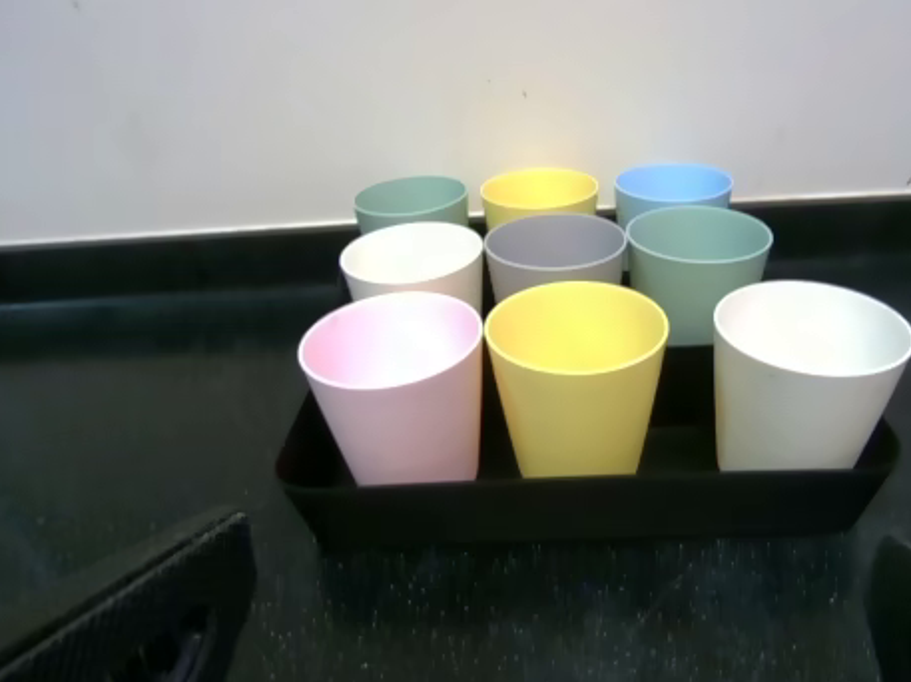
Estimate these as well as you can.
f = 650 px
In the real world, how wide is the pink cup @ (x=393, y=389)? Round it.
I'd put it at 3 inches.
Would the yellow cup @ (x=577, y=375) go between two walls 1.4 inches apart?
no
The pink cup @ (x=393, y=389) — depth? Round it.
Looks like 10 inches.
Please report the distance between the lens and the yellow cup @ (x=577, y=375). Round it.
Maybe 10 inches.
